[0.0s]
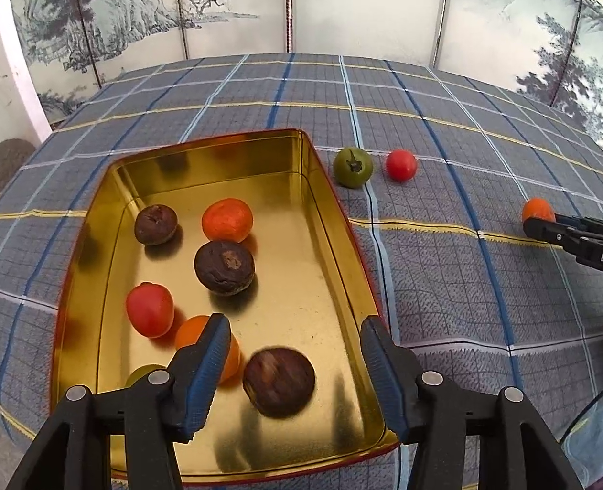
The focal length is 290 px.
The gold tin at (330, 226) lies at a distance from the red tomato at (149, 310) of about 5.1 inches.
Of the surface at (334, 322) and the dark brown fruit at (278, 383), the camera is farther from the surface at (334, 322).
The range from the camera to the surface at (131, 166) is 8.6 inches.
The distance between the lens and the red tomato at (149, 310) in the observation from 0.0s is 6.0 inches.
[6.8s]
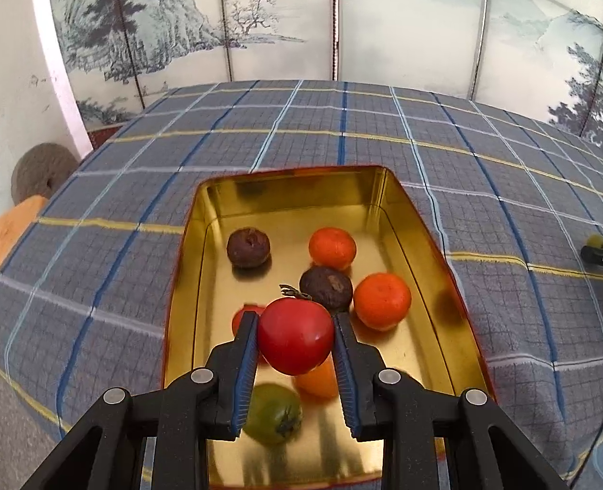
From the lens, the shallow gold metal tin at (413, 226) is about 8.7 inches away.
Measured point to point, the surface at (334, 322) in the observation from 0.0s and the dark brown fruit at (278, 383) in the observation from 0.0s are 2.4 inches apart.
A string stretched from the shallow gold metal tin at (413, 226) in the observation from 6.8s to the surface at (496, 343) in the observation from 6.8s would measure 4.5 inches.
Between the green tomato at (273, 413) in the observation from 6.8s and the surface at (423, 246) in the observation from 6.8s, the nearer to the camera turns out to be the green tomato at (273, 413) in the observation from 6.8s.
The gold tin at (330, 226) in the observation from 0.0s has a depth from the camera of 7.9 inches.
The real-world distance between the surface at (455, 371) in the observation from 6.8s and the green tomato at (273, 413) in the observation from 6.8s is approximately 4.6 inches.
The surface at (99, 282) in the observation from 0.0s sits 7.0 inches from the camera.
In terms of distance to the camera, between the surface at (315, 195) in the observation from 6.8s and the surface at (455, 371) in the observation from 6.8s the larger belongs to the surface at (315, 195) in the observation from 6.8s.
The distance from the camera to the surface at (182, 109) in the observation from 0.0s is 14.5 inches.
